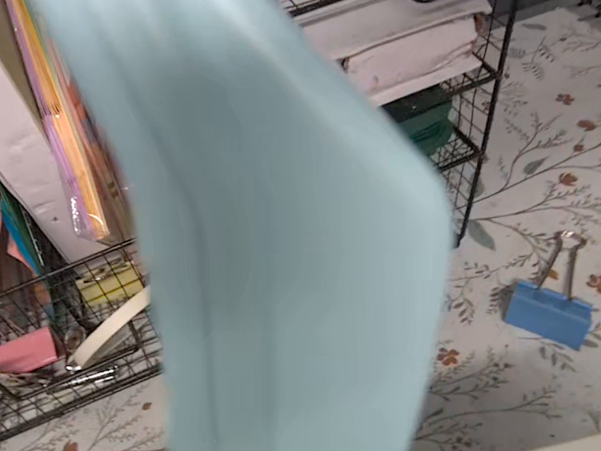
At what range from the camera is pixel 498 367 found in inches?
14.88

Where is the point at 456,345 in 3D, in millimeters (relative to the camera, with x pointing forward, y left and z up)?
(391, -108, -80)

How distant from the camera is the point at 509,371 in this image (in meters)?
0.376

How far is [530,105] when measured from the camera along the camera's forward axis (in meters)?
0.552

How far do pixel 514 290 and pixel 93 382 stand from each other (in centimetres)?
31.2

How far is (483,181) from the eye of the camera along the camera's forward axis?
491mm

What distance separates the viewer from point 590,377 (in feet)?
1.211

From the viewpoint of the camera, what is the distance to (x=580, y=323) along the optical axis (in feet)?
1.230

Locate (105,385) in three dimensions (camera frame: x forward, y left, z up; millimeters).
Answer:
(386, 147, -112)

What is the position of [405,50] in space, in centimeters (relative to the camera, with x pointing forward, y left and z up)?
(31.9, -5.8, 9.3)

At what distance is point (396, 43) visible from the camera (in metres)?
0.315

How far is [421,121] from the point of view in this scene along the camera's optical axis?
37.1 centimetres

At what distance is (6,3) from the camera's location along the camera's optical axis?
314 millimetres
